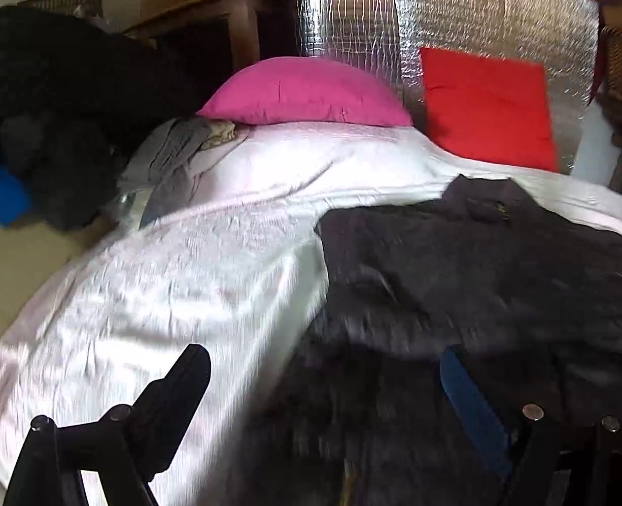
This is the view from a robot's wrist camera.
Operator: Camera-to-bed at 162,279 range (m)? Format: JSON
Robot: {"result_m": 0.380}
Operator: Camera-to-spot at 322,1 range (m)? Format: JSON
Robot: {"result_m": 0.741}
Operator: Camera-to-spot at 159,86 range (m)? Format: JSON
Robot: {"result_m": 0.487}
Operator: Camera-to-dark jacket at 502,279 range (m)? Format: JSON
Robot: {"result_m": 0.248}
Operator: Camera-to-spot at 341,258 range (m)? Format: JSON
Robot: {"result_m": 0.307}
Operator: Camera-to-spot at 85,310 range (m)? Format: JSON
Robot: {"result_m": 0.346}
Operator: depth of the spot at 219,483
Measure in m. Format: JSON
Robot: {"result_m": 0.164}
